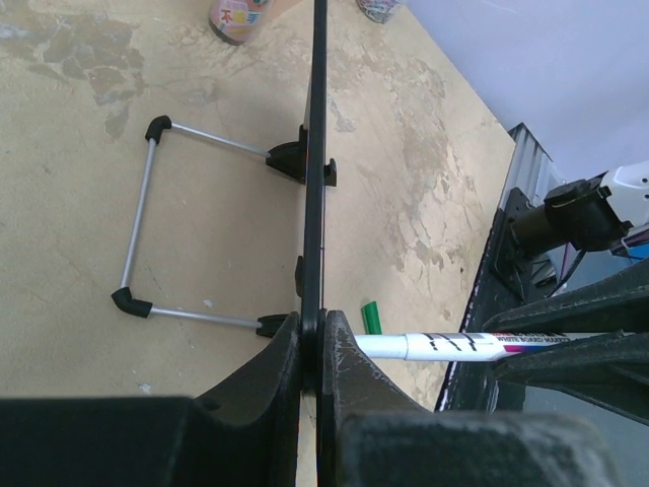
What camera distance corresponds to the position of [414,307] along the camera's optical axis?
0.45m

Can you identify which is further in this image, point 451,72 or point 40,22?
point 451,72

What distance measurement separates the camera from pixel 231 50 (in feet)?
1.42

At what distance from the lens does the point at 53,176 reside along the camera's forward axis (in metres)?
0.29

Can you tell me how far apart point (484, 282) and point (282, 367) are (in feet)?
1.59

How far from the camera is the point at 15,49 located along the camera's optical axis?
310mm

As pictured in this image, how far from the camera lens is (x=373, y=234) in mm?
455

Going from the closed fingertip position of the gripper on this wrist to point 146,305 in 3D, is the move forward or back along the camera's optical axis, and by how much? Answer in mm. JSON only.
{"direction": "forward", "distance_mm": 141}

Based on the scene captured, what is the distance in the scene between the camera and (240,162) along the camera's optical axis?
388mm

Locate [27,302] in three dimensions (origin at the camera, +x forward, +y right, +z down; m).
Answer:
(0.258, -0.172, 0.034)

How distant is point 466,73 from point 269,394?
82.9 cm

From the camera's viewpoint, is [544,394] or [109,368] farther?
[544,394]

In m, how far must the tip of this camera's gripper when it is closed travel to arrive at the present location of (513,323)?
0.07

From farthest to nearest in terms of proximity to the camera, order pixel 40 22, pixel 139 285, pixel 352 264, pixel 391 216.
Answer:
1. pixel 391 216
2. pixel 352 264
3. pixel 40 22
4. pixel 139 285

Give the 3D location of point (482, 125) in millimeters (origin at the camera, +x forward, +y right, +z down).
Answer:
(714, 263, -196)

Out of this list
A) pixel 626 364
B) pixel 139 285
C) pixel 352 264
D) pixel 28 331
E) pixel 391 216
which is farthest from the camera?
pixel 391 216

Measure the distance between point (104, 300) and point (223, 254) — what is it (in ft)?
0.30

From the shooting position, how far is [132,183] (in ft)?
1.06

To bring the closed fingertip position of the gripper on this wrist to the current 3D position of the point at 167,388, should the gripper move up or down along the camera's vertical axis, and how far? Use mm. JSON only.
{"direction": "down", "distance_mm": 67}

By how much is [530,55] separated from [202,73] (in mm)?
582

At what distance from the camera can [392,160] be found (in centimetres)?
52.5

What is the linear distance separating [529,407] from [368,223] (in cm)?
28.7

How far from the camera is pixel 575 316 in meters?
0.15

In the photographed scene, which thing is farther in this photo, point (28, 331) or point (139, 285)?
point (139, 285)

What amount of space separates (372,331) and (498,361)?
9.65 inches

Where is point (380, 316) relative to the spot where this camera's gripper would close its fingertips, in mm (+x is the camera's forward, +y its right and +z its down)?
(268, 56, 43)

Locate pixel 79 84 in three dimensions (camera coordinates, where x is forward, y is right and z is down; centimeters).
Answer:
(32.7, -18.0, -11.7)
